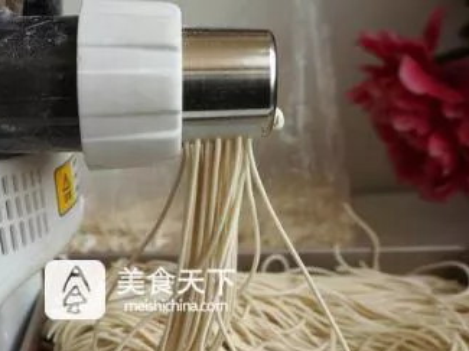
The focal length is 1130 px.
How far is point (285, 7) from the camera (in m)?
0.723
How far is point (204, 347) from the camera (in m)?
0.512
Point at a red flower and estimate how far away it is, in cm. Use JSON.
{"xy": [442, 116], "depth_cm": 69.2}
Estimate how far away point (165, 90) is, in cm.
43.9
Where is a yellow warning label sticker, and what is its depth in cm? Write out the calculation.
Pixel: (65, 188)
Edges: (62, 215), (65, 162)
Size in pixels = √((65 - 62)² + (215 - 162)²) = 53 px
True size ≈ 2.5 cm
Depth = focal length · true size / size in pixels = 1130 · 2.5 / 53 = 53.3 cm
